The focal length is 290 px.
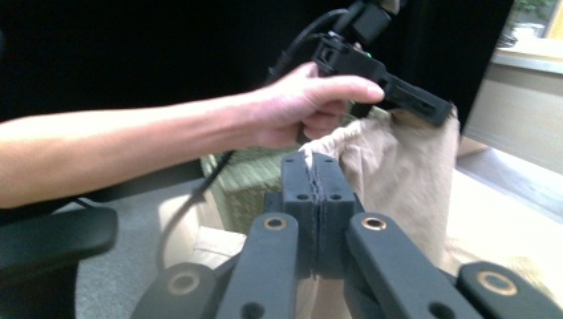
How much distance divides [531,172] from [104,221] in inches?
83.40

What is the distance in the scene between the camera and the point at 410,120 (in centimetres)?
27.1

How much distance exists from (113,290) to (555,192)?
2.222 metres

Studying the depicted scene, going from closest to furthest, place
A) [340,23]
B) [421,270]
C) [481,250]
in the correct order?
[421,270] → [340,23] → [481,250]

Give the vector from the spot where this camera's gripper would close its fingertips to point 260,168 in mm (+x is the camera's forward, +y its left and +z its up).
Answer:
(533, 54, -14)

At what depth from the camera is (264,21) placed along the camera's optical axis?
124.9 centimetres

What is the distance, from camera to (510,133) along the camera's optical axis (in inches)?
59.30

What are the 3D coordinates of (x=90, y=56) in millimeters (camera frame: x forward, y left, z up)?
(1076, 714, 385)

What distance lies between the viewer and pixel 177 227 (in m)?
0.487

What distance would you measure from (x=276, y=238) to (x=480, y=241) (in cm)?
49.6

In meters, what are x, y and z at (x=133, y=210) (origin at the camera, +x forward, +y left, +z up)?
(1.593, 0.818, -0.286)

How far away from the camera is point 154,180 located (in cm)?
157.7

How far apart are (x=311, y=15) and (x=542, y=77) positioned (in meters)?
1.107

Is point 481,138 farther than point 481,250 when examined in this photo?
Yes

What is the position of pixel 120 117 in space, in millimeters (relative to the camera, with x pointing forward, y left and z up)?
(280, 157, 40)

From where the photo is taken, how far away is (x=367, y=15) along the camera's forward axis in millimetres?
267

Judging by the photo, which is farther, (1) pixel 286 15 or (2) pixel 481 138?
(2) pixel 481 138

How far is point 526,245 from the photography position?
0.430 meters

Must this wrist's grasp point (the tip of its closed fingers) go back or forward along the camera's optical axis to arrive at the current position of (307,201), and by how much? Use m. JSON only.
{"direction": "back", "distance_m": 0.032}

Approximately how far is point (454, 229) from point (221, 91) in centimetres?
110.2

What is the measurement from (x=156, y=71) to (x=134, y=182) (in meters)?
0.663

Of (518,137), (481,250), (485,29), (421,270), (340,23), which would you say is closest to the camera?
(421,270)

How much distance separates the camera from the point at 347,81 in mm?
244

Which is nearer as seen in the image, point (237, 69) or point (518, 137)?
point (237, 69)

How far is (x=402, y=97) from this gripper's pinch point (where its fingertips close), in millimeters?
190

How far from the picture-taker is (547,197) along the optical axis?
156.9cm

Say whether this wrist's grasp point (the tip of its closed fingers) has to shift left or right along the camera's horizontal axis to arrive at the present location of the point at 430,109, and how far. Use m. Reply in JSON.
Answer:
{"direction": "right", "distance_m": 0.129}
